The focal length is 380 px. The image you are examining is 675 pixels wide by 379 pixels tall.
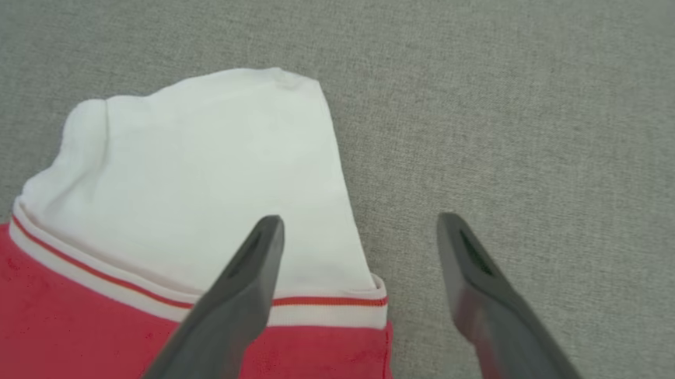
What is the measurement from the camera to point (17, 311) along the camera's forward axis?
158 millimetres

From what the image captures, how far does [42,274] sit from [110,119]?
0.072m

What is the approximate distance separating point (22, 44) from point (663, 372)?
358 mm

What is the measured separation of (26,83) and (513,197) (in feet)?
0.820

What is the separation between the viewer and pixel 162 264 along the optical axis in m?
0.162

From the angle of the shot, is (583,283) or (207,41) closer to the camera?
(583,283)

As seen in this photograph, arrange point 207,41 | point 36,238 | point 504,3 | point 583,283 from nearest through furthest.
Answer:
point 36,238, point 583,283, point 207,41, point 504,3

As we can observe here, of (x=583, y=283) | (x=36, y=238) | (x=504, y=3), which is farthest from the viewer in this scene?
(x=504, y=3)

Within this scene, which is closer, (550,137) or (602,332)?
(602,332)

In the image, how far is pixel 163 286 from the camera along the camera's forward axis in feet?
0.524

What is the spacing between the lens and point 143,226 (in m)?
0.164

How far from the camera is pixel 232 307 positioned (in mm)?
77

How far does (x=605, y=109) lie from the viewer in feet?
0.674

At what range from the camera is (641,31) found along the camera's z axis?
0.228 metres

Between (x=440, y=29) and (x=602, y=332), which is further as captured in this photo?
(x=440, y=29)

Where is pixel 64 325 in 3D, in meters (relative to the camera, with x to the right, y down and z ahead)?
(-0.112, 0.056, 0.155)

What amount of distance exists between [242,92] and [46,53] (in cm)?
11.3

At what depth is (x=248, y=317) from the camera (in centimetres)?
8.1

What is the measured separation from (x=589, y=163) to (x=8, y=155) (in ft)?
0.939

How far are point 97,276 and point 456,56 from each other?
204mm

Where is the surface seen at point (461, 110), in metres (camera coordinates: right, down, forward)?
(0.064, -0.041, 0.198)

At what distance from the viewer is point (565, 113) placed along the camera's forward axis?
0.664 ft

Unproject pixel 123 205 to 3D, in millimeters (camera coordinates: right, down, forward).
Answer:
(-92, 7, 165)
